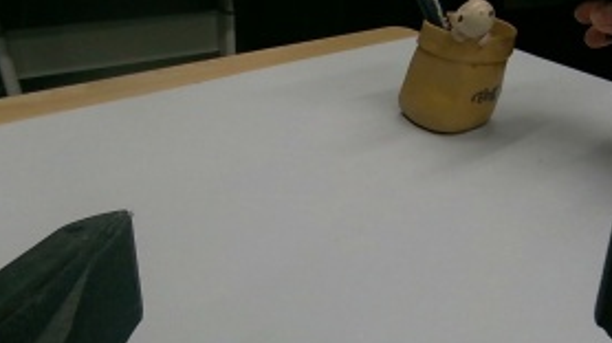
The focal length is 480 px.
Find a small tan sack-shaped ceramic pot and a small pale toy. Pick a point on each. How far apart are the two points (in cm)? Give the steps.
Small tan sack-shaped ceramic pot: at (454, 80), depth ≈ 36.0 cm
Small pale toy: at (472, 18), depth ≈ 32.8 cm
Gap in the image plane ≈ 3.4 cm
Depth gap = 36.0 − 32.8 = 3.2 cm
Total distance = √(gap in the image plane² + depth gap²) = √(3.4² + 3.2²) = 4.7 cm
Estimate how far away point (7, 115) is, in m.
0.397
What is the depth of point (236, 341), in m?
0.210
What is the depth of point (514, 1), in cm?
33.9
